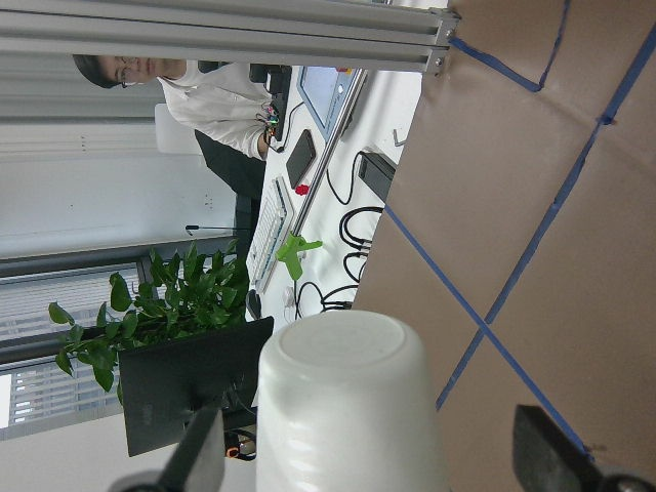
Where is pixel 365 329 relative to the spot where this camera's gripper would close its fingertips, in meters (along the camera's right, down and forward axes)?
(0.000, -0.031, 0.000)

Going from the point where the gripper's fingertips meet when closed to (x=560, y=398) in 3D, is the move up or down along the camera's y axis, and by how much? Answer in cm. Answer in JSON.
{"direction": "down", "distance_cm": 8.9}

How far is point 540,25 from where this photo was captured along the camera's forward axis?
1.397 feet

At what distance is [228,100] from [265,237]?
0.504m

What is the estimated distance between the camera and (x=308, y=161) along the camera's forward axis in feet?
3.512

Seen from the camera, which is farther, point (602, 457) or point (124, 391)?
point (124, 391)

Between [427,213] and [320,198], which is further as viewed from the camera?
[320,198]

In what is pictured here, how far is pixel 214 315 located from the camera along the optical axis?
2.771 m

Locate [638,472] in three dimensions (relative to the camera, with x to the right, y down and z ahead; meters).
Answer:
(0.254, 0.191, 0.392)

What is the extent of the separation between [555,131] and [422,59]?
0.568 feet

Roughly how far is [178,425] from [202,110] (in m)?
0.967

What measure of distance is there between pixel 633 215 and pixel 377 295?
41.7 centimetres

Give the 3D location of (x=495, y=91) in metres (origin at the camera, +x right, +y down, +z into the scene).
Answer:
(0.164, -0.154, 0.482)

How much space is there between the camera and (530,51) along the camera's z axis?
1.440 ft

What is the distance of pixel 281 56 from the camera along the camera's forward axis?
45.4cm

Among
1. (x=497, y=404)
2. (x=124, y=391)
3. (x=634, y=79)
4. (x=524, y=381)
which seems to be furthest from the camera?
(x=124, y=391)

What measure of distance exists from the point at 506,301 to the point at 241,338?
644 mm

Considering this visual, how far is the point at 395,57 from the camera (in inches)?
19.97

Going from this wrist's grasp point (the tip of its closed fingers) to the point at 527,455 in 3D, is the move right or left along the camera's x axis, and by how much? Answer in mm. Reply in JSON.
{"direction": "right", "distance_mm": 44}

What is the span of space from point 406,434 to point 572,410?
1.225 feet

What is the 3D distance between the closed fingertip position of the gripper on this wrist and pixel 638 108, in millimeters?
340

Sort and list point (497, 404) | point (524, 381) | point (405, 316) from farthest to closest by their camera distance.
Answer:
point (405, 316)
point (497, 404)
point (524, 381)

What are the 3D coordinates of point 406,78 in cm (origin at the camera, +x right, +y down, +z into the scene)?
(11.1, -25.2, 72.5)

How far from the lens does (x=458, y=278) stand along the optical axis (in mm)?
564

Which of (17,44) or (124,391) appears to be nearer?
(17,44)

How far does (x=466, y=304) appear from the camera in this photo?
559mm

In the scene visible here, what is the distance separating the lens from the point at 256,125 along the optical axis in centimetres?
162.5
